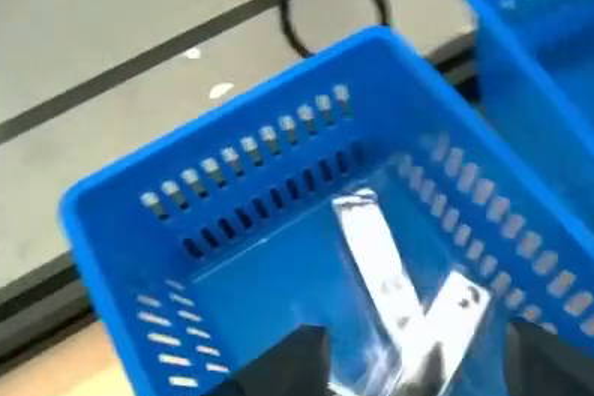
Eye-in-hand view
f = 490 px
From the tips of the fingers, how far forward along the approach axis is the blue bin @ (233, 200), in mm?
66
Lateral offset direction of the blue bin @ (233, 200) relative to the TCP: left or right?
left
